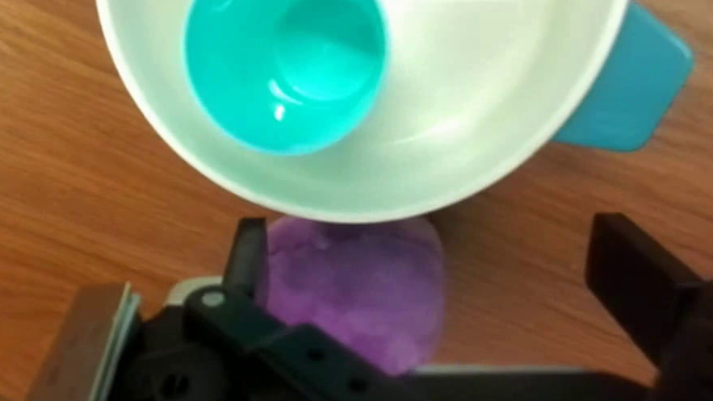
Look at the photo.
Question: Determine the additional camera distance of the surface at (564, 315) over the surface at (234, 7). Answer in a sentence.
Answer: Relative to the camera, the surface at (564, 315) is deeper than the surface at (234, 7) by 7.5cm.

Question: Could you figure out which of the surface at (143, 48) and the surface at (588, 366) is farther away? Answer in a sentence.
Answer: Measured from the camera, the farther of the surface at (143, 48) and the surface at (588, 366) is the surface at (588, 366).

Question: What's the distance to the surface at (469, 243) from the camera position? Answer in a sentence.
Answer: From where the picture was taken, the surface at (469, 243) is about 22.0cm away.

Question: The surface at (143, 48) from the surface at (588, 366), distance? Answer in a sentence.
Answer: From the surface at (143, 48) to the surface at (588, 366) it is 19.0cm.

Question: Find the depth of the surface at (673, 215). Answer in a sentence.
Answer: The distance from the camera to the surface at (673, 215) is 20.8cm.

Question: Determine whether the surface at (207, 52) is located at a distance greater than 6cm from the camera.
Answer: yes

